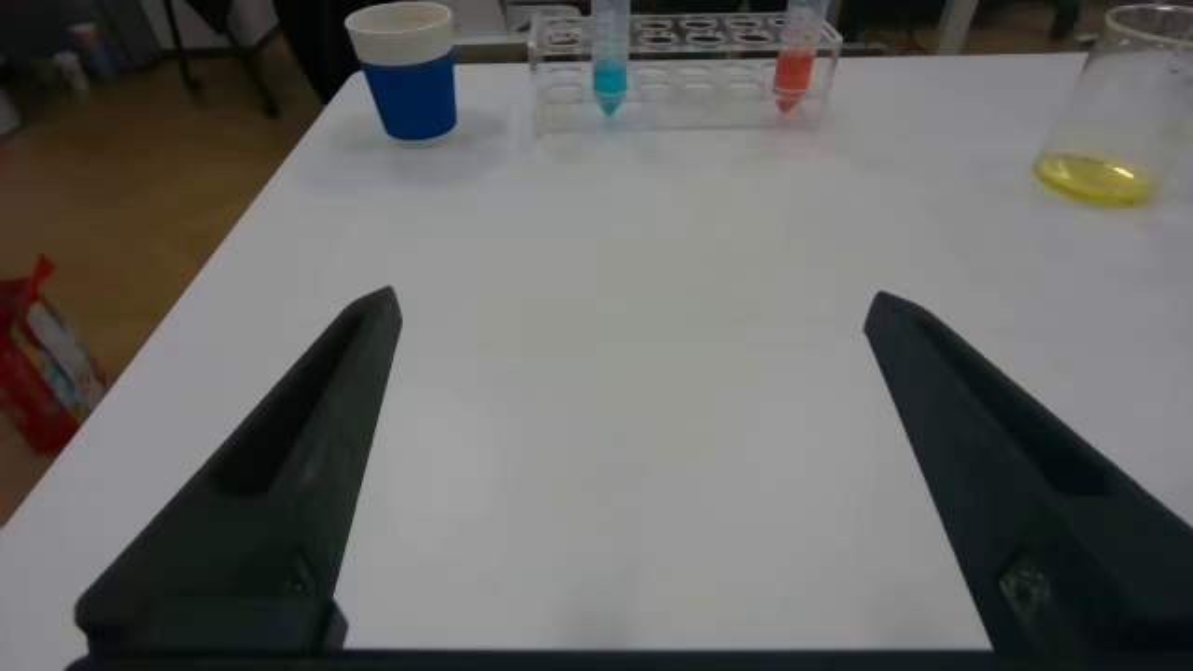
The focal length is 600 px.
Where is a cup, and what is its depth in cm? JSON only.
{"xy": [399, 30], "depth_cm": 45.5}
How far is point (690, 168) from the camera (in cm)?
45.2
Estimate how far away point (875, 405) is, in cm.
28.6
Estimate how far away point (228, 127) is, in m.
2.194
